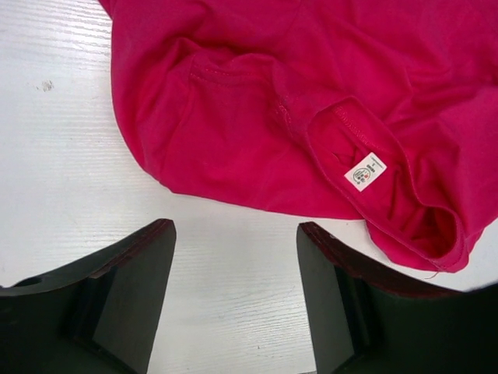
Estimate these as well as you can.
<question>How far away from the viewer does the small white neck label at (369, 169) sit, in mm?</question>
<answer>Looks like 277 millimetres.</answer>
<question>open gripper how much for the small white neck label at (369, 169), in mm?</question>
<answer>31 millimetres wide.</answer>
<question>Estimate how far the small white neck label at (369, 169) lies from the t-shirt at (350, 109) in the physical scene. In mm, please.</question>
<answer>Just about 58 millimetres.</answer>
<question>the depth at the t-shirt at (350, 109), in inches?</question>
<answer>Roughly 10.1 inches.</answer>
